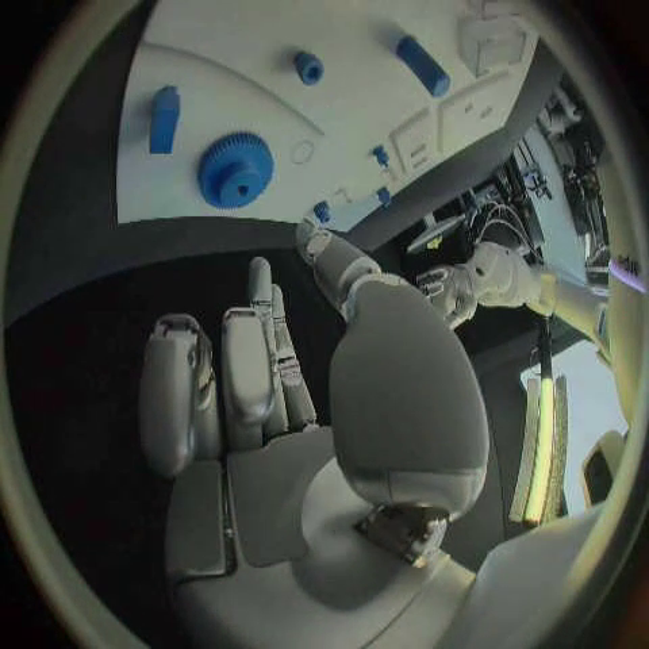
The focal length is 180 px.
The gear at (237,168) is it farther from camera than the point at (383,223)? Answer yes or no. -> no
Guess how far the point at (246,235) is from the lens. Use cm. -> 22.2 cm
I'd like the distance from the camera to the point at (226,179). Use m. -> 0.103 m
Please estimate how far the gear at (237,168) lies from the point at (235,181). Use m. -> 0.008 m
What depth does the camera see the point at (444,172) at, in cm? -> 28.0 cm
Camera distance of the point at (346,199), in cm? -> 25.8 cm
